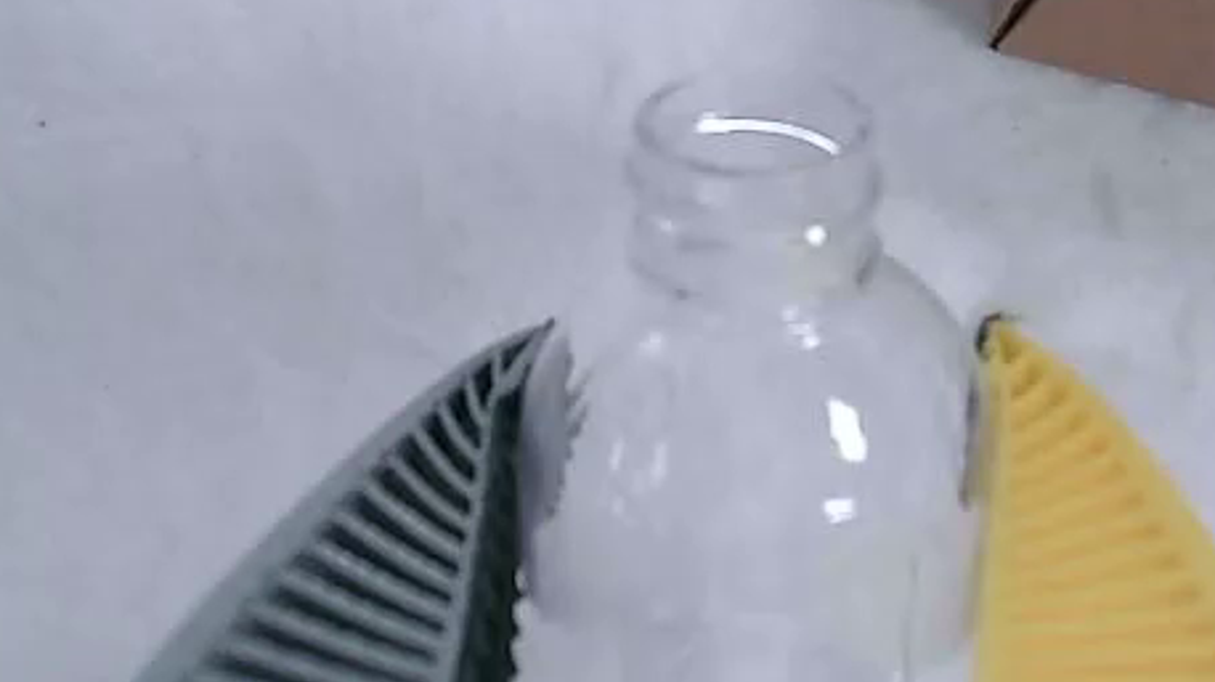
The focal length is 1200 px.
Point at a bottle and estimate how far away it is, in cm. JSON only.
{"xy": [752, 537], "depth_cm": 10.5}
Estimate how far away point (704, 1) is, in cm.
20.6
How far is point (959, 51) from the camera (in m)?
0.20
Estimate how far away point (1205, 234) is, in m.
0.20
